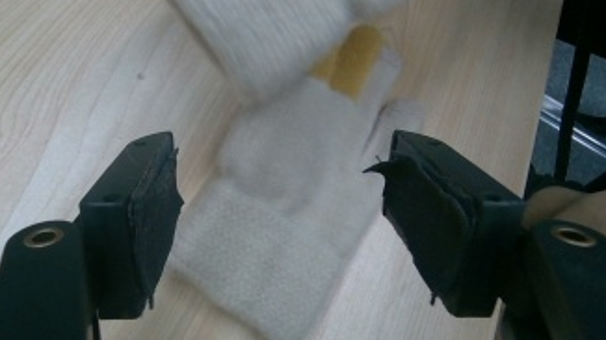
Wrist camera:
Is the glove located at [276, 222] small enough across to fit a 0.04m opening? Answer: no
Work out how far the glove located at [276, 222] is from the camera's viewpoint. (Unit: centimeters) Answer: 19.3cm
